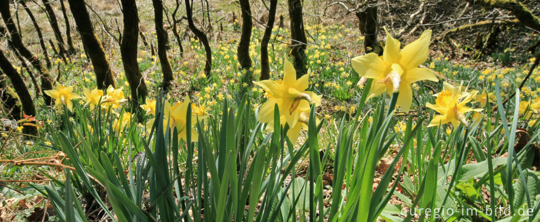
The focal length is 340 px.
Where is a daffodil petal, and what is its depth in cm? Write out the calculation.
Pixel: (415, 52)
Edges: (403, 67), (431, 30)
Size in pixels = √((431 - 403)² + (67 - 30)²) = 46 px
Real size ≈ 3.0 cm
Distance = focal length · real size / size in pixels = 340 · 3.0 / 46 = 22.2 cm
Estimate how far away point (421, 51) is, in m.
0.217
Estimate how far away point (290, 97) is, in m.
0.238
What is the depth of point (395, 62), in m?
0.225
